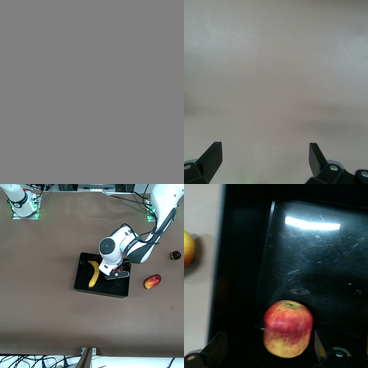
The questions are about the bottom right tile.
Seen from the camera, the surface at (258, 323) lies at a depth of 264 millimeters.
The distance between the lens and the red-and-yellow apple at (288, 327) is 180 millimeters.
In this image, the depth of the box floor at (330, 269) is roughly 211 millimeters.
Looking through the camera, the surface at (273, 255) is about 234 millimeters away.
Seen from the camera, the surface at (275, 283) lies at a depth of 242 millimeters.
